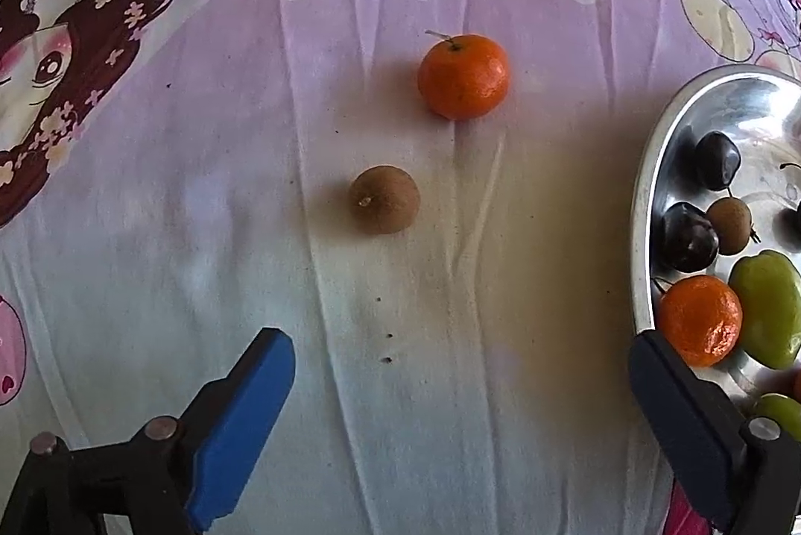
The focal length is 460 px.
Which of the two, the loose longan or the loose tangerine, is physically smaller?
=> the loose longan
If the loose tangerine near <464, 76> marks the destination, how far should the loose longan near <384, 199> travel left/right, up/down and forward/back as the camera sees it? Report lengths in cm.
=> right: 2.8 centimeters; up: 4.8 centimeters; forward: 1.5 centimeters
